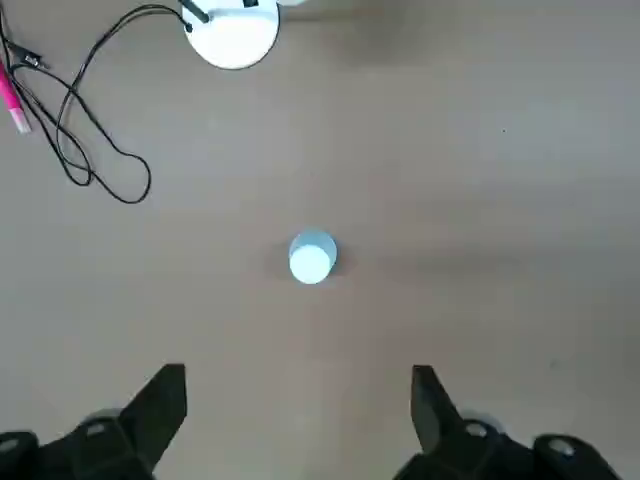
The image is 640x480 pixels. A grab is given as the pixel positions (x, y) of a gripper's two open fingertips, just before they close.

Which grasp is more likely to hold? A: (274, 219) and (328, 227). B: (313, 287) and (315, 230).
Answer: B

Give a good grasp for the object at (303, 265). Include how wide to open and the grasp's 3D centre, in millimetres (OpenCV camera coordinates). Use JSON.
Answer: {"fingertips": [[286, 252], [338, 262]], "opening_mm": 79, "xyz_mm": [-14, 18, 575]}

